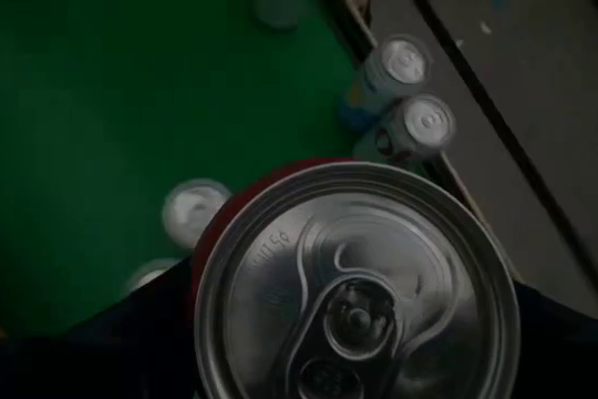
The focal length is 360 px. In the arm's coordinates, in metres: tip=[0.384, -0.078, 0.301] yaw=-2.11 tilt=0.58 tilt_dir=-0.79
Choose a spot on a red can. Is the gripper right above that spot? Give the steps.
Red can: at (352, 283)
Where the gripper would land: (315, 262)
Offset right in the image ≈ -0.003 m
Offset up in the image ≈ -0.005 m
Image right, in the arm's axes = (cos(yaw), sin(yaw)) = (cos(-2.11), sin(-2.11)) = (-0.513, -0.858)
Image up, in the arm's axes = (-sin(yaw), cos(yaw)) = (0.858, -0.513)
Move = offset right * image right + offset up * image up = -0.003 * (-0.513, -0.858) + (-0.005) * (0.858, -0.513) = (-0.003, 0.005) m
Goal = tip + move = (0.384, -0.078) + (-0.003, 0.005) = (0.381, -0.073) m
Distance to move = sqrt((-0.003)^2 + 0.005^2) = 0.006 m
Lined up (within 0.02 m)? 0.006 < 0.02, so yes
